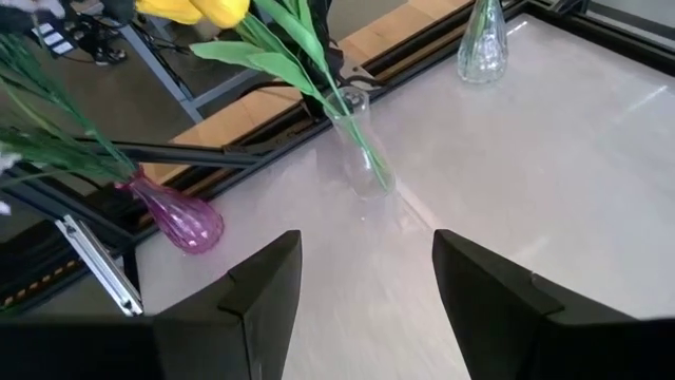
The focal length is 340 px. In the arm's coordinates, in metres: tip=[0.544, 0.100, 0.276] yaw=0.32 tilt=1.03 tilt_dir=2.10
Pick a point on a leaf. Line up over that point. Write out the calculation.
Leaf: at (303, 35)
Going straight down, the gripper lands at: (442, 370)
Gap right in the image: about -0.060 m
Gap up in the image: about 0.237 m
Image right, in the arm's axes = (cos(yaw), sin(yaw)) = (cos(0.32), sin(0.32)) = (0.949, 0.315)
Image up, in the arm's axes = (-sin(yaw), cos(yaw)) = (-0.315, 0.949)
Move = gap right * image right + gap up * image up = -0.060 * (0.949, 0.315) + 0.237 * (-0.315, 0.949) = (-0.132, 0.206) m
Target = tip + move = (0.544, 0.100) + (-0.132, 0.206) = (0.412, 0.306) m
Length of the move = sqrt((-0.132)^2 + 0.206^2) = 0.245 m
Lined up to begin with (within 0.02 m)? 0.245 >= 0.02, so no
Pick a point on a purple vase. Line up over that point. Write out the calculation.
Purple vase: at (188, 221)
Going straight down, the gripper lands at: (442, 370)
Gap right in the image: about -0.274 m
Gap up in the image: about 0.166 m
Image right, in the arm's axes = (cos(yaw), sin(yaw)) = (cos(0.32), sin(0.32)) = (0.949, 0.315)
Image up, in the arm's axes = (-sin(yaw), cos(yaw)) = (-0.315, 0.949)
Move = gap right * image right + gap up * image up = -0.274 * (0.949, 0.315) + 0.166 * (-0.315, 0.949) = (-0.312, 0.071) m
Target = tip + move = (0.544, 0.100) + (-0.312, 0.071) = (0.232, 0.171) m
Length of the move = sqrt((-0.312)^2 + 0.071^2) = 0.320 m
Lined up to begin with (within 0.02 m)? 0.320 >= 0.02, so no
